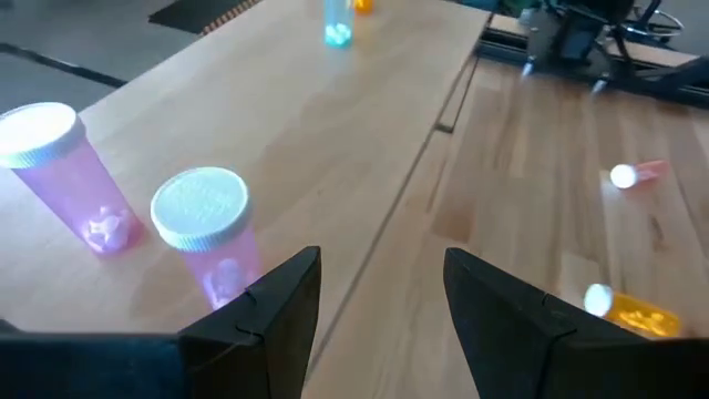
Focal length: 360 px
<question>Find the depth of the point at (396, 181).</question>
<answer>19.8 centimeters</answer>
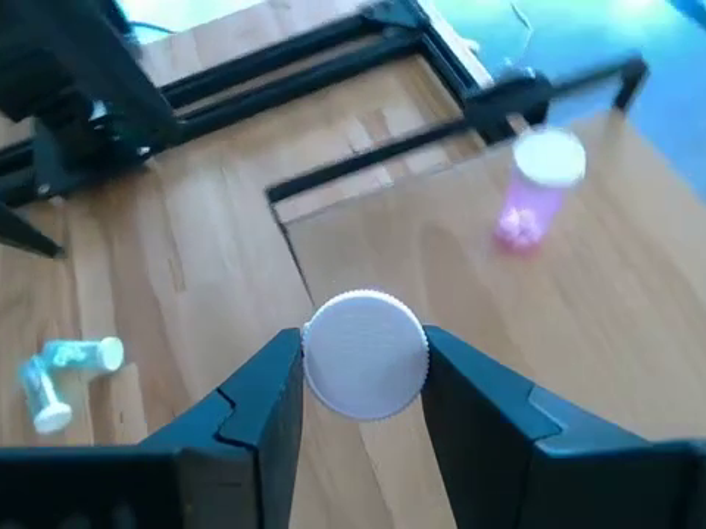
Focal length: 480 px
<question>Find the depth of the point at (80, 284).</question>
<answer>42.8 centimeters</answer>
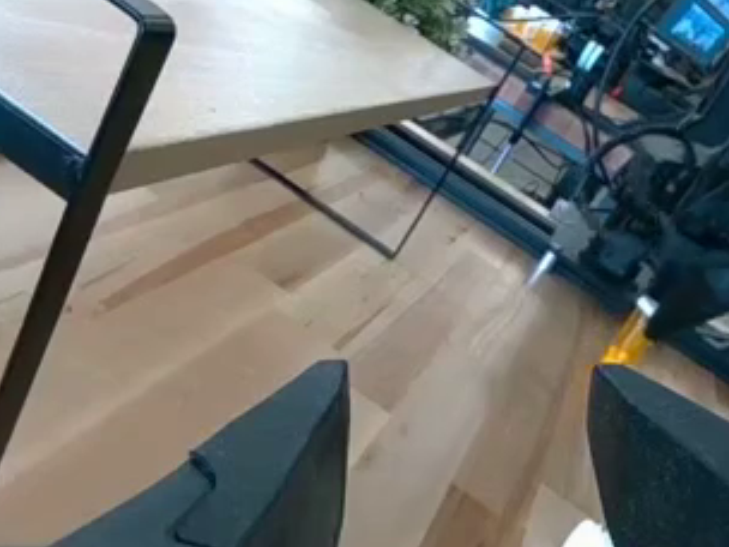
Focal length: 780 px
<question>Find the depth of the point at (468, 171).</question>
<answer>82.8 centimeters</answer>
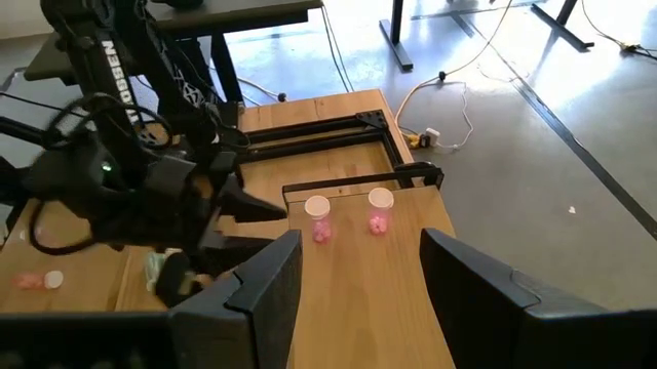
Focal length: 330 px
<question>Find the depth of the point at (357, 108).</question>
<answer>77.9 centimeters</answer>
